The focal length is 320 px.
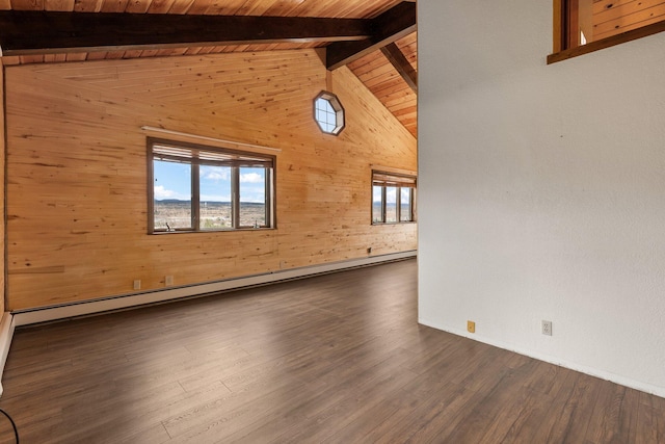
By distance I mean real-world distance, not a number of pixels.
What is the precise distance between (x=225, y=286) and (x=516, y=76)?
4.47m

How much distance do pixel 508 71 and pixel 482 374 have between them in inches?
98.8

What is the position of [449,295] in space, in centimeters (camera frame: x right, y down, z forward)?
(118, 74, 318)

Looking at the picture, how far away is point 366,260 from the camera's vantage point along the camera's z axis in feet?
23.4

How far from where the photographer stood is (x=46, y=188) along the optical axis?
11.2 ft

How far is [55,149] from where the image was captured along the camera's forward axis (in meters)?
3.47

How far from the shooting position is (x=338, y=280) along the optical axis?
5684mm

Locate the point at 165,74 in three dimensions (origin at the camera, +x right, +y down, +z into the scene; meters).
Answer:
(-2.22, -1.96, 4.21)

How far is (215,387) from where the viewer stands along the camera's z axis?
7.22ft

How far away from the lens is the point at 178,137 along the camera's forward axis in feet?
14.3

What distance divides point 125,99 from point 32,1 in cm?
136

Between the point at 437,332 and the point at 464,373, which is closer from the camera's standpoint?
the point at 464,373

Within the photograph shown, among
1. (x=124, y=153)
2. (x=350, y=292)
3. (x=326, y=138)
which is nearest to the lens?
(x=124, y=153)

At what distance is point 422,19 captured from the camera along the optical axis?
10.9ft

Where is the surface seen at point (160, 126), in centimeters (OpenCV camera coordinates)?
(-228, -127, 419)

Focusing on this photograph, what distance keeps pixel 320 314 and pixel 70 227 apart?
301 centimetres

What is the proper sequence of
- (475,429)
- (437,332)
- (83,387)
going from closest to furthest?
(475,429) → (83,387) → (437,332)

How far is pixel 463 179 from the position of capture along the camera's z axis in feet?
9.96

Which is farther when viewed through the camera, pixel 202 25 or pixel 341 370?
pixel 202 25

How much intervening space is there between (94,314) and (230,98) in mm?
3421

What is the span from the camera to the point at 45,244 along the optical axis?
3.43m

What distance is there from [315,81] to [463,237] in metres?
4.39

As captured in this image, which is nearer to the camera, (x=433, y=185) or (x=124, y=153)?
(x=433, y=185)
